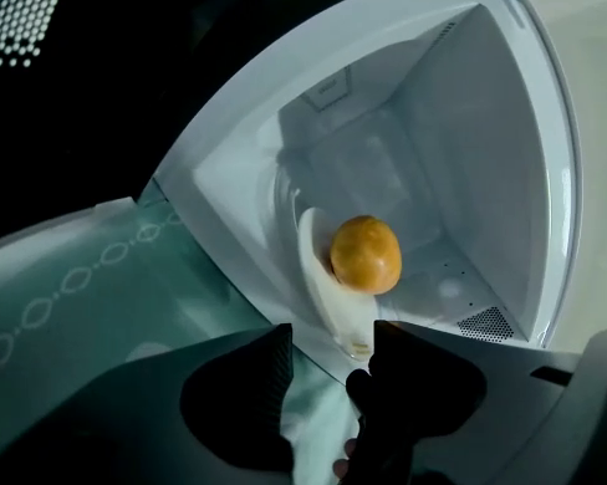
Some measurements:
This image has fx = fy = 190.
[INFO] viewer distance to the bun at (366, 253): 13cm
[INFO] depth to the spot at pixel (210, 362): 5cm
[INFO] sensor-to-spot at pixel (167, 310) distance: 11cm
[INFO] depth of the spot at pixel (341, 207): 34cm
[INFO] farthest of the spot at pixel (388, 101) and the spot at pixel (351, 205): the spot at pixel (351, 205)
